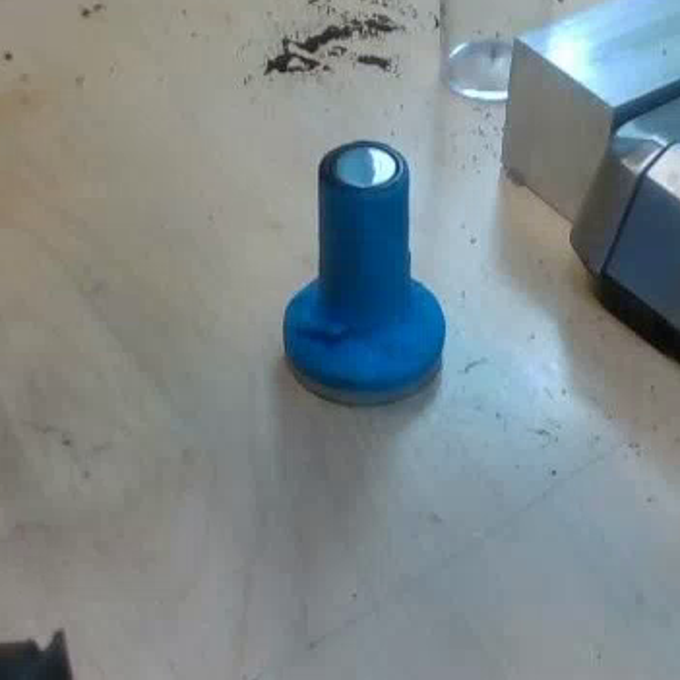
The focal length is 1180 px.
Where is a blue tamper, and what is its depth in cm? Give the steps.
Position in the image: (363, 274)
Edges: (364, 140), (364, 403)
Span in pixels = 403 − 140 = 263 px
Physical span ≈ 7.7 cm
Depth = focal length × physical span ÷ span in pixels = 1180 × 7.7 ÷ 263 = 34.5 cm
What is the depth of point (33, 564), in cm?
32.1
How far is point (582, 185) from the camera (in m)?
0.402
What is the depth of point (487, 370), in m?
0.369
